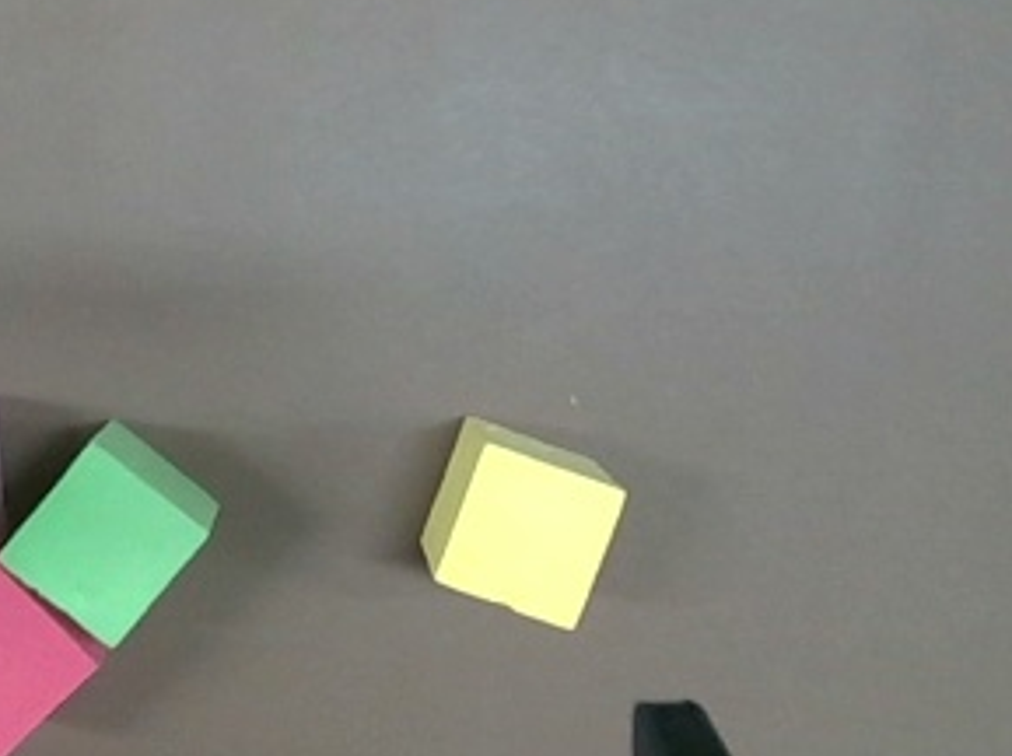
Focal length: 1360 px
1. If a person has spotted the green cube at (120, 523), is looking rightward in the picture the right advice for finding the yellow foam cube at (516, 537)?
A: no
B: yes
B
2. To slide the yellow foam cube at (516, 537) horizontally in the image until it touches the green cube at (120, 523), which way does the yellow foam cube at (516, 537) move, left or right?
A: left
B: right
A
